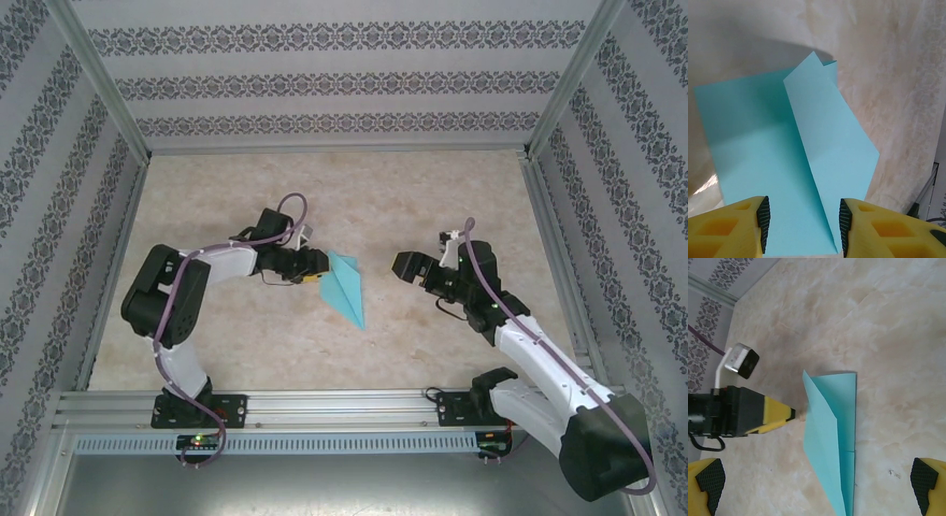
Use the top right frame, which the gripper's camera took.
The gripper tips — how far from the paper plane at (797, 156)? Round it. 2 inches
